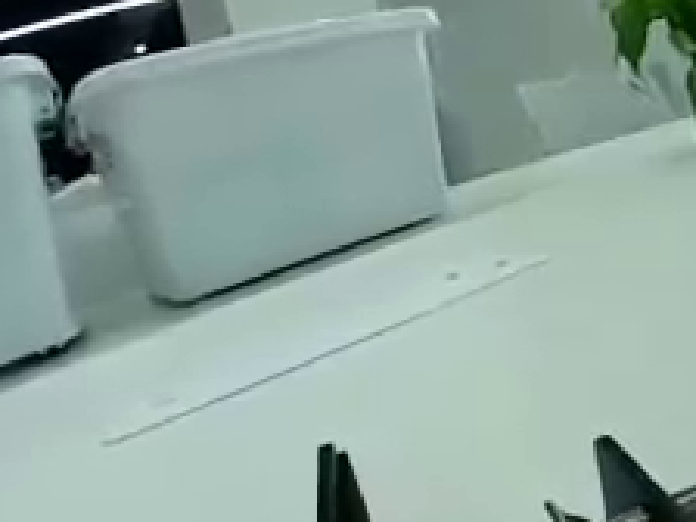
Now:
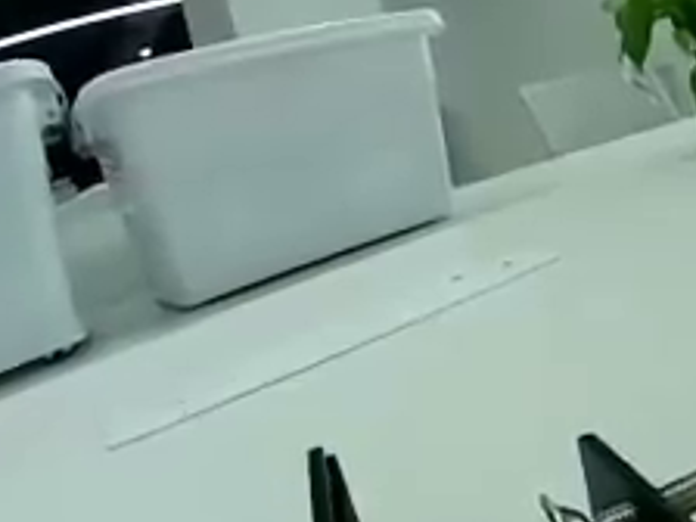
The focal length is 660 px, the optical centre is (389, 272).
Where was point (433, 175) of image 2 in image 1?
[428, 173]
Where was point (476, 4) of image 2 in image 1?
[473, 3]
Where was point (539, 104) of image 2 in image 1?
[535, 103]
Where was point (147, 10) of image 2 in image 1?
[142, 6]
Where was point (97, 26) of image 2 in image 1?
[93, 21]
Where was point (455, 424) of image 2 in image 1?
[452, 424]
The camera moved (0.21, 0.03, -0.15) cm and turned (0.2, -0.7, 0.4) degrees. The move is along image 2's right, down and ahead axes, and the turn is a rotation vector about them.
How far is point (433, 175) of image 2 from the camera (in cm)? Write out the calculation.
In image 1: (428, 173)
Lens distortion: small
Corrected for the turn = (428, 173) rotated by (-0.2, 0.7, -0.4) degrees = (435, 175)
Parallax in x = 435 - 433 = 2 px, too small to triangulate
Depth ≈ 75.0 cm
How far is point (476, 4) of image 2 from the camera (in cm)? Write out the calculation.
In image 1: (473, 3)
Lens distortion: too large to triangulate
Depth ≈ 350.1 cm
